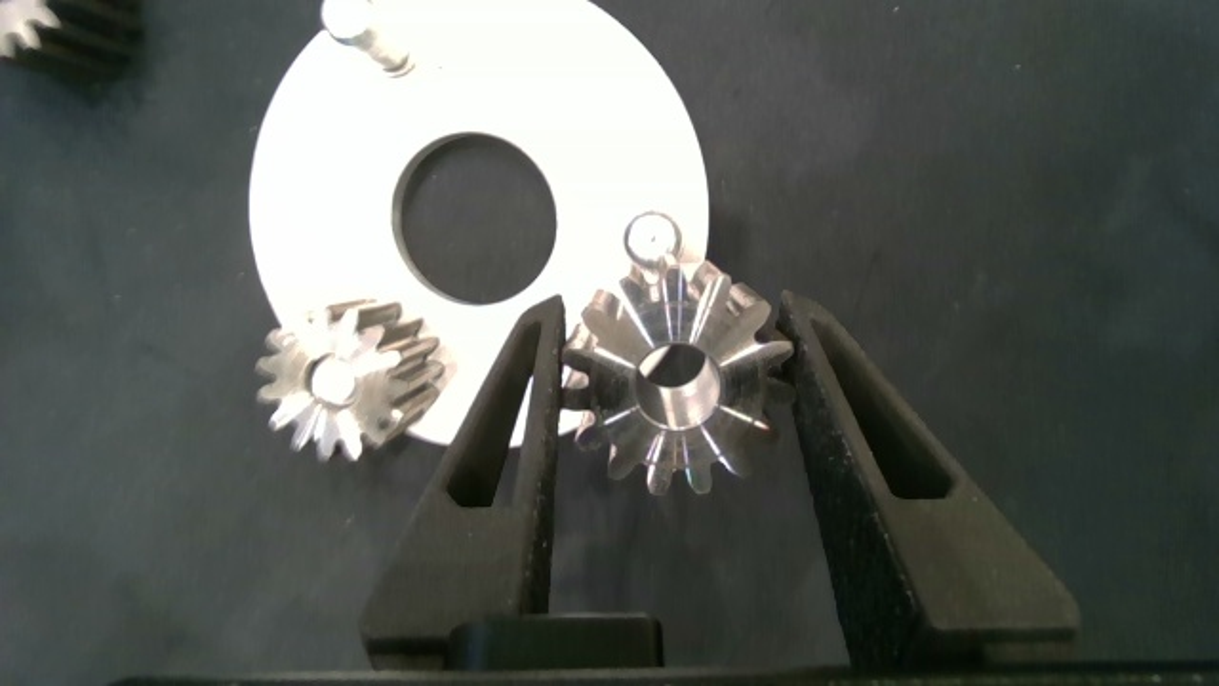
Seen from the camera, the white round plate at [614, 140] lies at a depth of 17.5 centimetres.
